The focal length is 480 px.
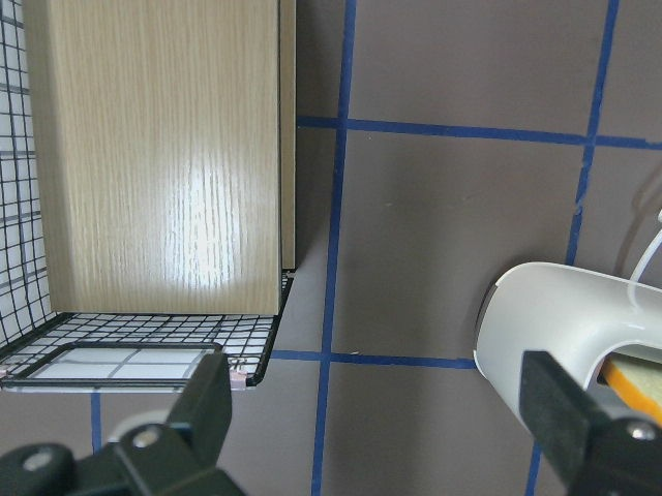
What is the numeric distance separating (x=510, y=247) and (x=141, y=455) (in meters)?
0.45

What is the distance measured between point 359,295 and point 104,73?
0.975ft

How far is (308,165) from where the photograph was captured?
47.2cm

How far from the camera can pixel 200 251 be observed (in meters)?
0.39

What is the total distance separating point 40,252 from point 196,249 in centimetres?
14.5

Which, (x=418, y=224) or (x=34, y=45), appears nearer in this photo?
(x=34, y=45)

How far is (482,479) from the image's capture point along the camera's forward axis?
51.8 cm

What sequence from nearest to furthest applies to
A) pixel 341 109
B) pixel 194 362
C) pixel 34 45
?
pixel 194 362 → pixel 34 45 → pixel 341 109

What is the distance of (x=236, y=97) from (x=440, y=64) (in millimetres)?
208

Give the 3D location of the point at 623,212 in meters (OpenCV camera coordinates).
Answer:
(0.293, -0.038, 0.485)

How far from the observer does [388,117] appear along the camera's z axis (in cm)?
47.0

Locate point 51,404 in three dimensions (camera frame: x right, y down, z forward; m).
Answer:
(-0.294, 0.161, 0.497)

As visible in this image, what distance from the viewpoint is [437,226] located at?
485 millimetres

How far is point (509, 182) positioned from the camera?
48.1cm

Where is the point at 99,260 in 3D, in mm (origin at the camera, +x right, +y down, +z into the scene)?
(-185, 9, 379)

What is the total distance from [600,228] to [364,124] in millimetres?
262

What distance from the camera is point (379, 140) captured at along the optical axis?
47.3 centimetres

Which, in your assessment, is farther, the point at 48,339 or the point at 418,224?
the point at 418,224

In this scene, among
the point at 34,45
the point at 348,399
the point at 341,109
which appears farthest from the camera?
the point at 348,399

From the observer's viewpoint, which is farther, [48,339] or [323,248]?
[323,248]

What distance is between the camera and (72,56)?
354mm

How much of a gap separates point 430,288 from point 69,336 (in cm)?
32.9

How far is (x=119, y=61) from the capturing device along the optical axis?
35.5 cm
